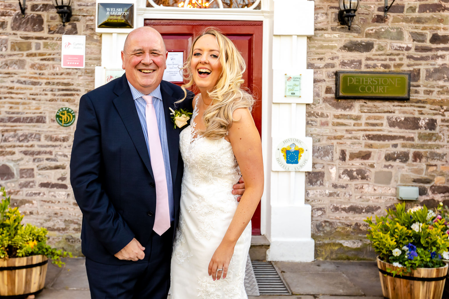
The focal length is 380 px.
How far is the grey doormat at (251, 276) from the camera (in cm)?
364.2
